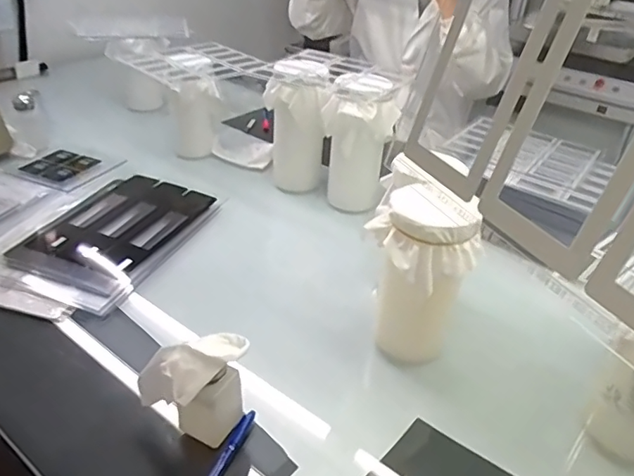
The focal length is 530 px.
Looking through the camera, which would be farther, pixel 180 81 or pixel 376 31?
pixel 376 31

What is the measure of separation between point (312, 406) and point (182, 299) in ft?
1.88

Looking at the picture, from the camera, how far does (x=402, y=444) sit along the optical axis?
832 mm

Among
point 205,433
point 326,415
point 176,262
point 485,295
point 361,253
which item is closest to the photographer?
point 205,433

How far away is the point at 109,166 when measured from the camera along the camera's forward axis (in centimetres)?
118.5

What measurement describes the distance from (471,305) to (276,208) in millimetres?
495

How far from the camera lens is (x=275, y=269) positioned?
1.11 metres

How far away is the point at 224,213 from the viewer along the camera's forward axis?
1.04 m

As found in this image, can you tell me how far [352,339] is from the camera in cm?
132.6

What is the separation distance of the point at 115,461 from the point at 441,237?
44.8 cm

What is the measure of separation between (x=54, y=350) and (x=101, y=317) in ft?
0.33

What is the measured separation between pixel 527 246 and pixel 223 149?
1.11 metres

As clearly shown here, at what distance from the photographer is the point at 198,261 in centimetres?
97.8

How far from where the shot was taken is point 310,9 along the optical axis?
5.215 feet

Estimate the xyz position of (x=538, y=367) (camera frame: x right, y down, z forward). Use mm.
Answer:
(301, 175, 724)

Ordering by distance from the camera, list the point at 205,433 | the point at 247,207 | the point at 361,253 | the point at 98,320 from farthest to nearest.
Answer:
the point at 361,253, the point at 247,207, the point at 98,320, the point at 205,433

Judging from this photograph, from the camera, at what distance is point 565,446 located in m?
0.71

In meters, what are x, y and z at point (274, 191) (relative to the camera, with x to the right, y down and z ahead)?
(-0.089, -0.097, 1.101)

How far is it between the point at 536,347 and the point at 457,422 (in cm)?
16.7

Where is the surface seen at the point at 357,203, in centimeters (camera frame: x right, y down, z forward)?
(8.3, -7.2, 110.0)

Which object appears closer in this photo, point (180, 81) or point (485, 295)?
point (485, 295)

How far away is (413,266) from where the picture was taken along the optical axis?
2.021 feet

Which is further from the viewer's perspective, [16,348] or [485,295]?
[16,348]
